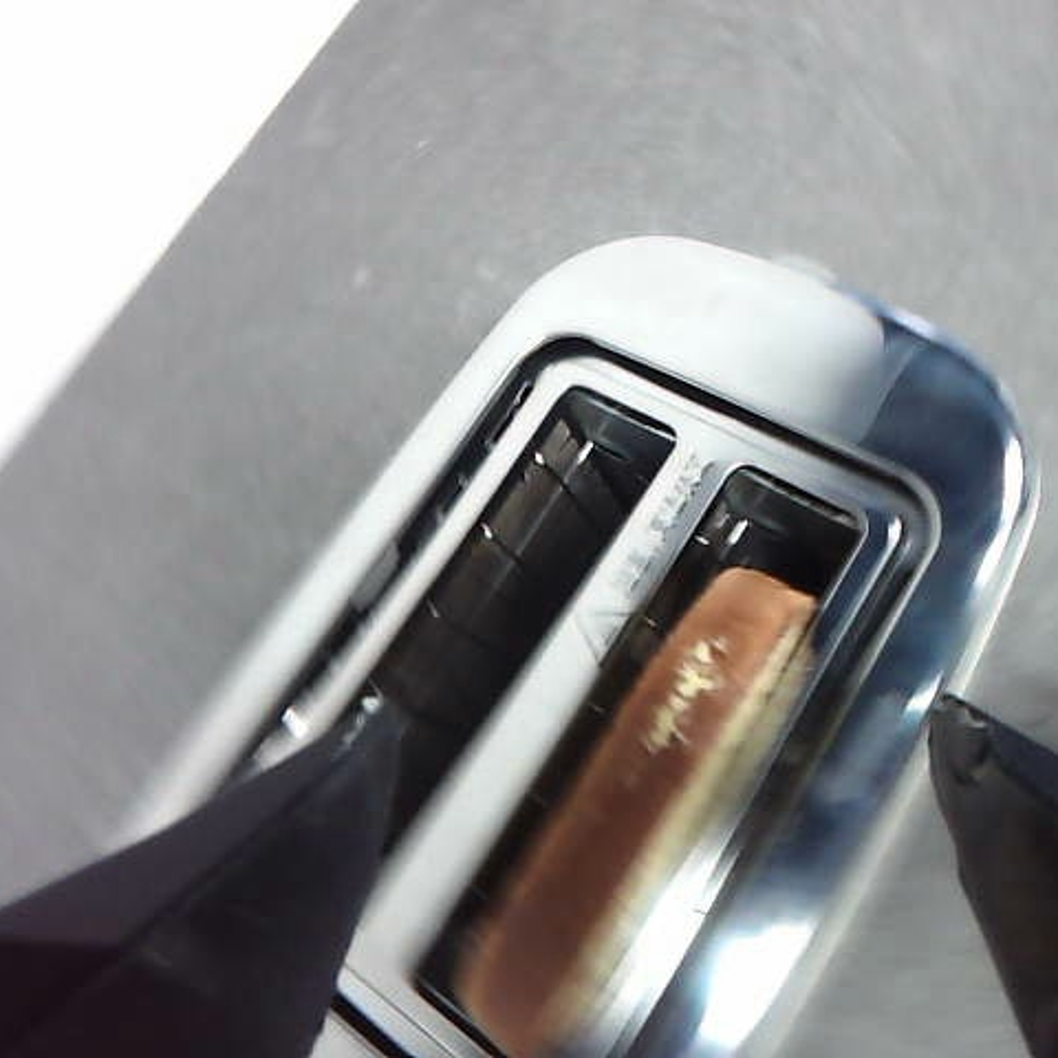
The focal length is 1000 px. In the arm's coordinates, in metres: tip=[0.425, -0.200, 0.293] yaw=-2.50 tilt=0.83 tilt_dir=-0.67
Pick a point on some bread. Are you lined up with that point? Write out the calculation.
Bread: pixel (660, 792)
Spot straight below the gripper: (778, 832)
Error right in the picture ~ -0.013 m
Error up in the picture ~ 0.001 m
Picture right, in the arm's axes = (cos(yaw), sin(yaw)) = (cos(-2.50), sin(-2.50)) = (-0.801, -0.598)
Picture up, in the arm's axes = (-sin(yaw), cos(yaw)) = (0.598, -0.801)
Move = error right * picture right + error up * picture up = -0.013 * (-0.801, -0.598) + 0.001 * (0.598, -0.801) = (0.011, 0.007) m
Target = tip + move = (0.425, -0.200) + (0.011, 0.007) = (0.436, -0.193) m
Length of the move = sqrt(0.011**2 + 0.007**2) = 0.013 m
Lined up (within 0.02 m)? 0.013 < 0.02, so yes
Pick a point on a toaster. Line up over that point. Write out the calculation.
Toaster: pixel (717, 331)
Spot straight below the gripper: (778, 832)
Error right in the picture ~ -0.009 m
Error up in the picture ~ 0.129 m
Picture right, in the arm's axes = (cos(yaw), sin(yaw)) = (cos(-2.50), sin(-2.50)) = (-0.801, -0.598)
Picture up, in the arm's axes = (-sin(yaw), cos(yaw)) = (0.598, -0.801)
Move = error right * picture right + error up * picture up = -0.009 * (-0.801, -0.598) + 0.129 * (0.598, -0.801) = (0.084, -0.098) m
Target = tip + move = (0.425, -0.200) + (0.084, -0.098) = (0.509, -0.298) m
Length of the move = sqrt(0.084**2 + (-0.098)**2) = 0.129 m
Lined up before the move (within 0.02 m)? 0.129 >= 0.02, so no
